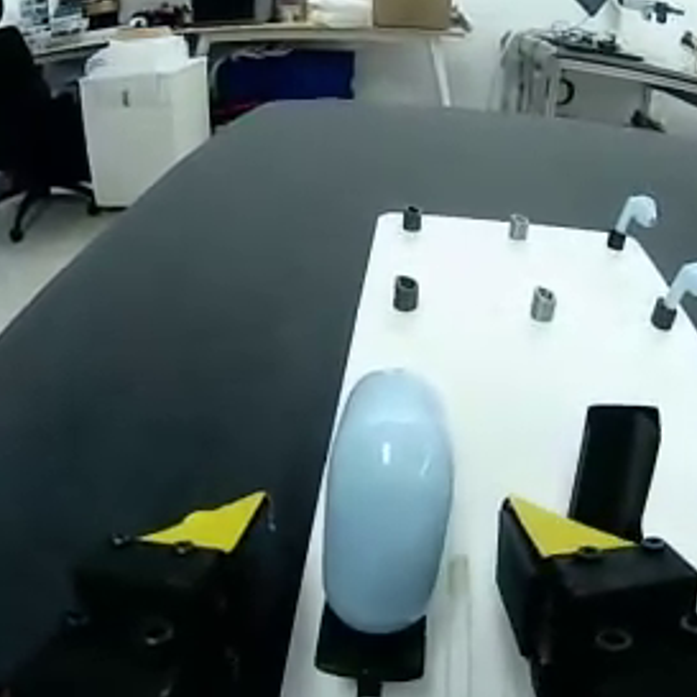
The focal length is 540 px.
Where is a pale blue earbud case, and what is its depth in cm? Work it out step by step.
Location: (384, 473)
Opposite edges: (325, 501), (453, 501)
Span in pixels = 453 − 325 = 128 px
Actual span ≈ 2.2 cm
Distance from the camera = focal length × actual span ÷ span in pixels = 540 × 2.2 ÷ 128 = 9.3 cm
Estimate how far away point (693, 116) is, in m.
2.62
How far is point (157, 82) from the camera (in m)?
1.82
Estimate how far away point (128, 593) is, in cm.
6.5
